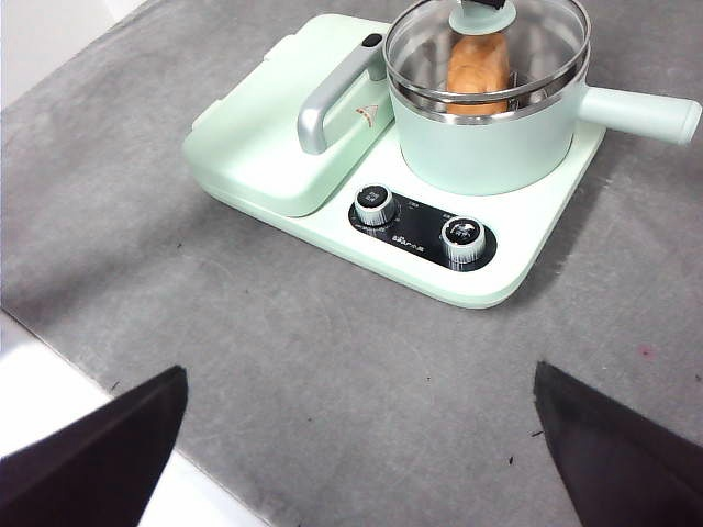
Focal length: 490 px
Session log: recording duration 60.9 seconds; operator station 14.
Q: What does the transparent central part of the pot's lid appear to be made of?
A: It appears to be glass.
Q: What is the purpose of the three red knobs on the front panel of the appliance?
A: There are only two knobs, and they are black and silver, not red.
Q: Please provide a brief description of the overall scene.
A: A pale green cooking appliance with a hinged compartment, two control knobs and a lidded pot rests on a grey surface. A brown item is visible inside the pot. Two dark gripper fingers extend into view from the lower corners.
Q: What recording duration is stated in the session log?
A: 60.9 seconds
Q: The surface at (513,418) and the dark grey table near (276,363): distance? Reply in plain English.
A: Somewhere around 198 millimetres.
